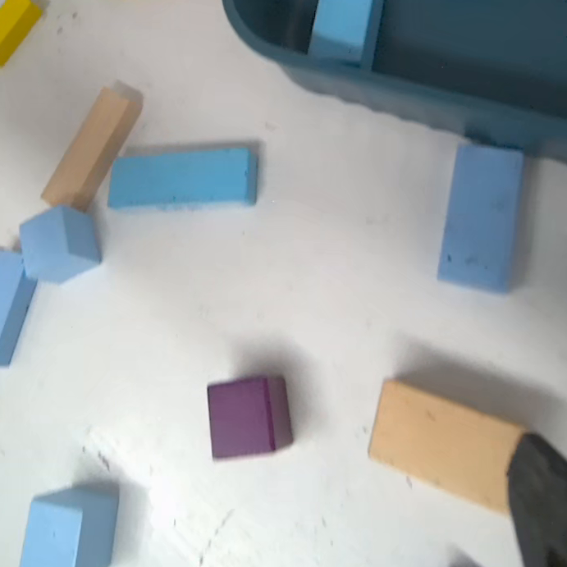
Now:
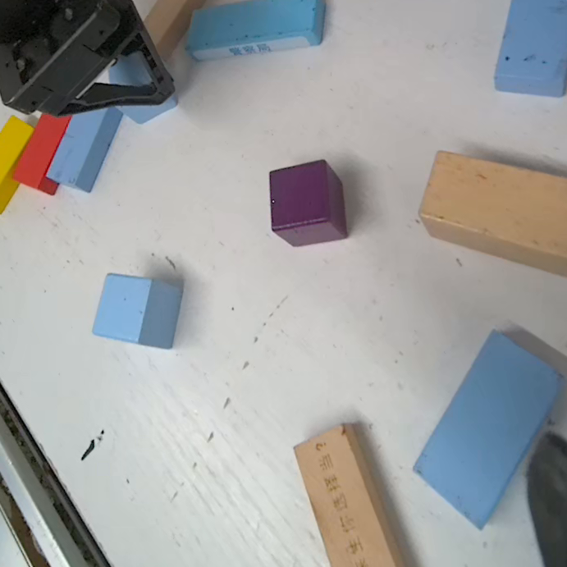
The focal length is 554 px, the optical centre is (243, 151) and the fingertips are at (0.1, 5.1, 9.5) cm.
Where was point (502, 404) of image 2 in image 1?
out of view
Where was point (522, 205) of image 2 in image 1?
[469, 453]
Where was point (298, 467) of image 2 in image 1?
out of view
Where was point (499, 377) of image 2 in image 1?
out of view
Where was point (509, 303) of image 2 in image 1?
[462, 533]
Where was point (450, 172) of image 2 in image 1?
[398, 407]
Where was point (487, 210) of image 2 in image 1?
[436, 455]
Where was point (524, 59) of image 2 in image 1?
[466, 261]
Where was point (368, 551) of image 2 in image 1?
out of view
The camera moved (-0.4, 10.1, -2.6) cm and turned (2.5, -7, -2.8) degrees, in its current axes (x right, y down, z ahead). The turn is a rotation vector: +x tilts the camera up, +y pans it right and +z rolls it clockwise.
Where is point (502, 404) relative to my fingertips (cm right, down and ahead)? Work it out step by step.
Same point in image 1: out of view, so can't triangulate
Depth ≈ 20.9 cm
Right of the camera ≈ 9.8 cm
Down from the camera ≈ 8.9 cm
From the fingertips = (right, down, depth) − fingertips = (9.8, 8.9, 20.9) − (0.1, 5.1, 9.5) = (9.7, 3.8, 11.4) cm
If I closed now, would that point be between the fingertips? no
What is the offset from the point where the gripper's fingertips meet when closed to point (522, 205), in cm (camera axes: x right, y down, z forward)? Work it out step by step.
Same point in image 1: (469, 453)
Lens distortion: small
With the camera's turn undone = (469, 453) rotated by (-2.5, 7, 2.8) degrees = (543, 518)
Parallax in y = 518 − 205 = 313 px
Pixels from centre = 518 − 151 = 367 px
Depth = (focal length × move down − pixels from centre × move ahead) / parallax = (554 × 10.1 − 367 × (-2.6)) / 313 = (5595.4 − (-954.2)) / 313 = 6549.6 / 313 = 20.9 cm
Right of the camera = (x − centre x) × depth / focal length = (522 − 243) × 20.9 / 554 = 10.5 cm
Down from the camera = (y − centre y) × depth / focal length = (205 − 151) × 20.9 / 554 = 2.0 cm
From the fingertips = (right, down, depth) − fingertips = (10.5, 2.0, 20.9) − (0.1, 5.1, 9.5) = (10.4, -3.1, 11.4) cm
If I closed now, would that point be between the fingertips? no
